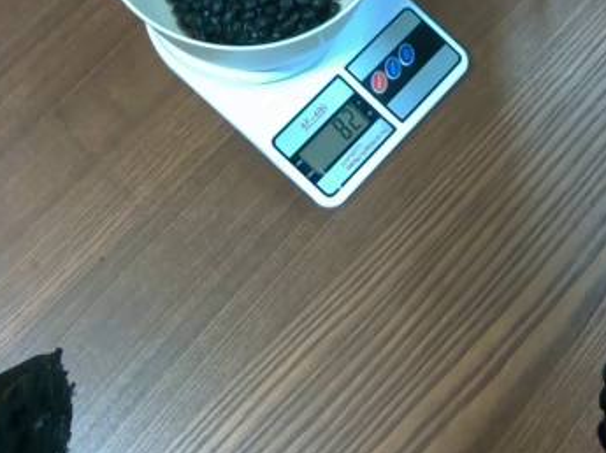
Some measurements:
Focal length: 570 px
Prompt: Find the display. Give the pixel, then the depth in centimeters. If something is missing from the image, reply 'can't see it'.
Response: (341, 134), 38.1 centimetres

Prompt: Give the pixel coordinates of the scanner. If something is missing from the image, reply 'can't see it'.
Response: can't see it

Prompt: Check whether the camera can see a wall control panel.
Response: No

